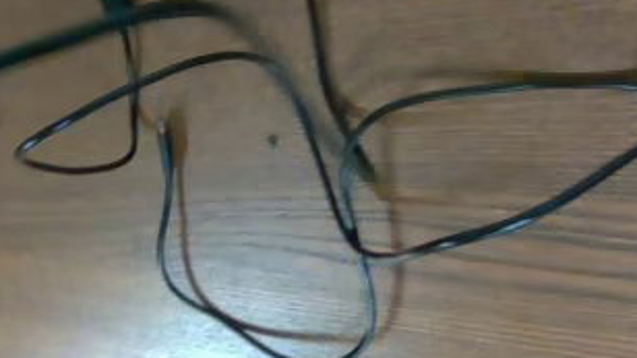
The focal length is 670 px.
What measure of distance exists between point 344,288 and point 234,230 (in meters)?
0.062

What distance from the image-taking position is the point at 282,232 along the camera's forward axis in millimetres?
315

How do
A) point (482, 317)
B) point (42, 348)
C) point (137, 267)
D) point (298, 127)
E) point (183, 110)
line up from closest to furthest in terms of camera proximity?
1. point (482, 317)
2. point (298, 127)
3. point (183, 110)
4. point (137, 267)
5. point (42, 348)

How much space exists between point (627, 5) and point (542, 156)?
57 millimetres

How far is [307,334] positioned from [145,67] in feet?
0.507

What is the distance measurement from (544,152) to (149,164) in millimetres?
194

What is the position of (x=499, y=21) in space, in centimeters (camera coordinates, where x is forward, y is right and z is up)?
(25.1, 6.4, 5.6)

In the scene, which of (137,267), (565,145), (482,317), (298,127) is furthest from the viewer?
(137,267)

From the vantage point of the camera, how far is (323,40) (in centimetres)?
28.5

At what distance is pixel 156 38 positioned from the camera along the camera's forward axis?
0.326 metres

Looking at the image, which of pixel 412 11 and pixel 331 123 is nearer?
pixel 412 11

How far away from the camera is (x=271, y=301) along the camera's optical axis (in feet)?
1.073

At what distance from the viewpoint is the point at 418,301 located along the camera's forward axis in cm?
29.0

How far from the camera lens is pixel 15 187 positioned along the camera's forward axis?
403mm

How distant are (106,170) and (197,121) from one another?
73mm

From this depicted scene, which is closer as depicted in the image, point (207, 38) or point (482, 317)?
point (482, 317)

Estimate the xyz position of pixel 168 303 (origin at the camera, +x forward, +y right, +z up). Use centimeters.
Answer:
(36.1, -8.3, -6.8)

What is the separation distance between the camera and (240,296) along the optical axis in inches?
13.22

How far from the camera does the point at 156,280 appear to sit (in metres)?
0.363

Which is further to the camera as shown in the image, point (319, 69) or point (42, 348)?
point (42, 348)

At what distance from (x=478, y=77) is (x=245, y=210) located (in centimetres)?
12.6

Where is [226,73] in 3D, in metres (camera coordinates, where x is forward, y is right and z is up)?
(0.311, -0.043, 0.049)

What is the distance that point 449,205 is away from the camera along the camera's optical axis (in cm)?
27.4
